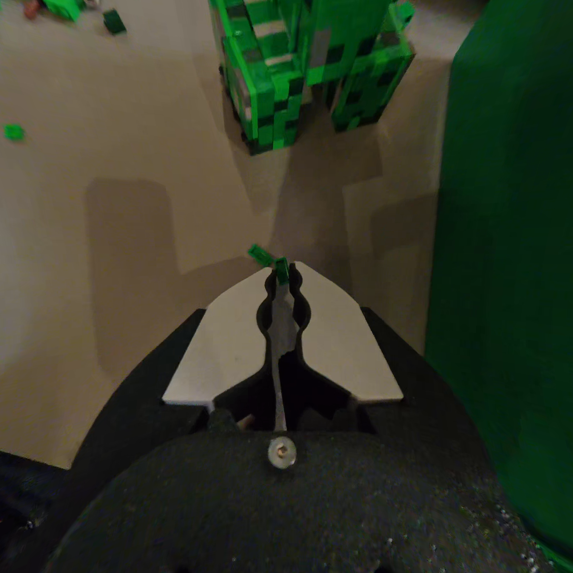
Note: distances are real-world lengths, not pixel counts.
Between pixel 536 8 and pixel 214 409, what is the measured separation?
21.6cm

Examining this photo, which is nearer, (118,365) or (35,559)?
(35,559)

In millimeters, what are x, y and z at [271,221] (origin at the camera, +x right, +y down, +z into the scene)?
(-10, -45, 165)

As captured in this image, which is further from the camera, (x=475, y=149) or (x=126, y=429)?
(x=475, y=149)

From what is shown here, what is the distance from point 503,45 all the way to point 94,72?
251mm

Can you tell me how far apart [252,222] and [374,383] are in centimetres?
12.9

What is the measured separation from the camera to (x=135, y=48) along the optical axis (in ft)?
0.55

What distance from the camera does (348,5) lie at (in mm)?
94

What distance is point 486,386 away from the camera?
4.33 inches

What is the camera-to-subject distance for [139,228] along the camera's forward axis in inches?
6.18

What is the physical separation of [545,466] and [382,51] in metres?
0.20

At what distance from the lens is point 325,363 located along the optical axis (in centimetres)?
7.3

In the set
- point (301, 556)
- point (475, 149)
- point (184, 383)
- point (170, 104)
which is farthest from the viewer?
point (170, 104)

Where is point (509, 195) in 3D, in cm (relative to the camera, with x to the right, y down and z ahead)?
(10.4, -4.2, 11.2)

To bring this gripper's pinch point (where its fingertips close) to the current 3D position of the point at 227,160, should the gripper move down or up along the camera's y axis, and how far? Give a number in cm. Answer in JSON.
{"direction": "up", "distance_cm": 7.7}

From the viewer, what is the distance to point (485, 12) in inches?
5.98

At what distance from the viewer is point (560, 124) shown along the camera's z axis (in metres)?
0.09

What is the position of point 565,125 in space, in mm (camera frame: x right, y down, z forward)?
(105, -61, 91)

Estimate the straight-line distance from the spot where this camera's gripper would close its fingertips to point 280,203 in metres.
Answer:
0.05

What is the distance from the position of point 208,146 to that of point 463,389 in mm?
212

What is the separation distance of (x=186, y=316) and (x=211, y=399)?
0.10 metres

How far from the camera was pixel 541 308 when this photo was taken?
9.0 centimetres

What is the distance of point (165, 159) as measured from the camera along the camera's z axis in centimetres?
16.2

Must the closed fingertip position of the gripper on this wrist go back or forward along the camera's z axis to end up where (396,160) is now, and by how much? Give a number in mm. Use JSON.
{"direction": "forward", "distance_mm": 32}

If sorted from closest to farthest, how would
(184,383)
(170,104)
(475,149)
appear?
1. (184,383)
2. (475,149)
3. (170,104)

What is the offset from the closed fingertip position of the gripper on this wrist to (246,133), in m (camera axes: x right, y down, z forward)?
(-0.024, -0.086, 0.006)
